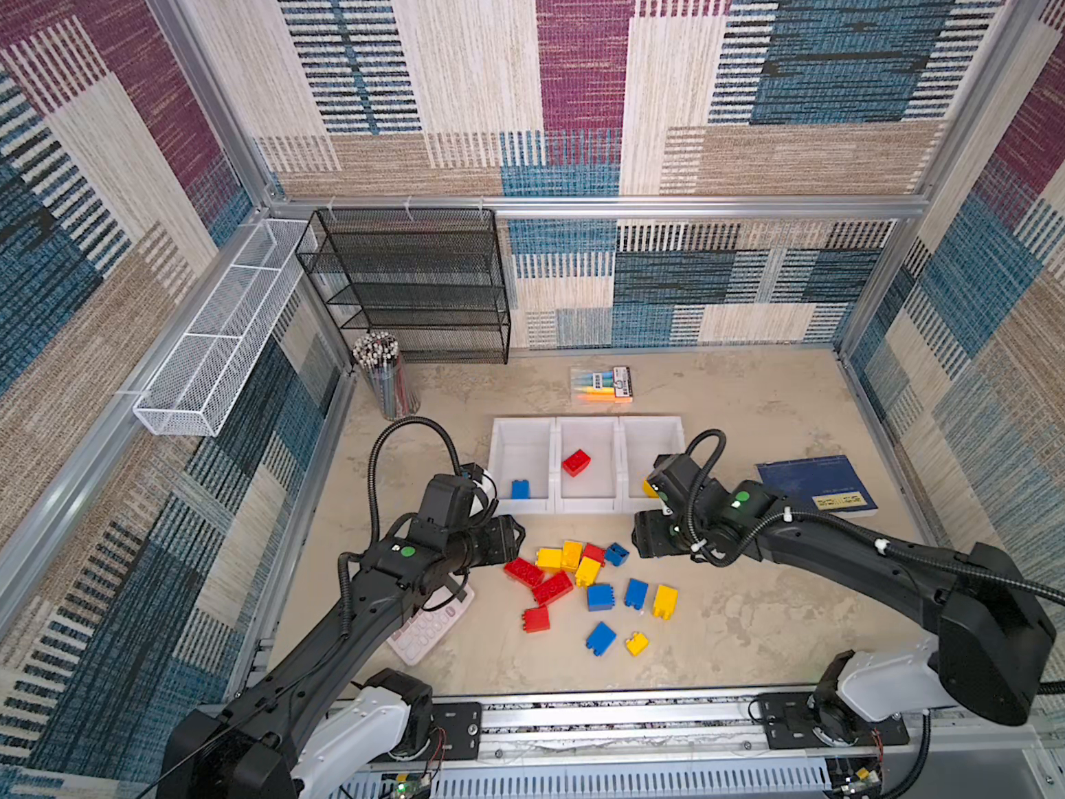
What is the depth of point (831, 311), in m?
1.200
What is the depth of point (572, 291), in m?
1.144
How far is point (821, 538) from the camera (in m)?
0.529
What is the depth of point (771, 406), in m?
1.127
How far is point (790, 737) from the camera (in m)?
0.738
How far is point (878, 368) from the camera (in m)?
1.148
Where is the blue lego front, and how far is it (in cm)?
(599, 639), 82.3 cm
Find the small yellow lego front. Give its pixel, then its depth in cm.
(638, 643), 81.4 cm
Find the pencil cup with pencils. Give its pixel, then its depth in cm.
(380, 357), 97.7 cm
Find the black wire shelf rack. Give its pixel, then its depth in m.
(429, 281), 1.112 m
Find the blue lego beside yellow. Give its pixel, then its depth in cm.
(637, 590), 87.2 cm
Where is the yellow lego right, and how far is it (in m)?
(666, 598), 0.843 m
